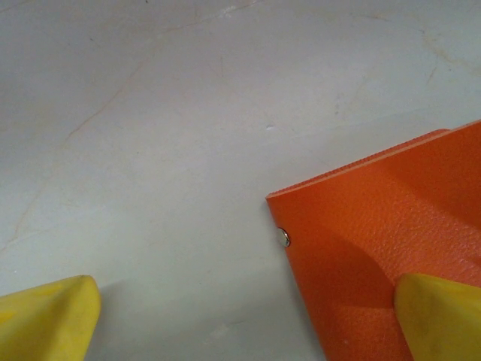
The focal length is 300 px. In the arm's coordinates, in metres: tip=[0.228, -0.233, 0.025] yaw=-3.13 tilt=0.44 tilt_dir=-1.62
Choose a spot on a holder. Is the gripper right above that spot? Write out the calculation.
Holder: pixel (391, 226)
Spot straight below the gripper: (244, 278)
Gap right in the picture ≈ 0.045 m
Gap up in the picture ≈ 0.020 m
Picture right, in the arm's axes = (cos(yaw), sin(yaw)) = (cos(-3.13), sin(-3.13)) = (-1.000, -0.012)
Picture up, in the arm's axes = (-sin(yaw), cos(yaw)) = (0.012, -1.000)
Move = gap right × picture right + gap up × picture up = 0.045 × (-1.000, -0.012) + 0.020 × (0.012, -1.000) = (-0.045, -0.021) m
New position = tip + move = (0.228, -0.233) + (-0.045, -0.021) = (0.183, -0.254) m
Length of the move = √((-0.045)² + (-0.021)²) = 0.050 m
Lined up (within 0.02 m)? 0.050 ≥ 0.02, so no
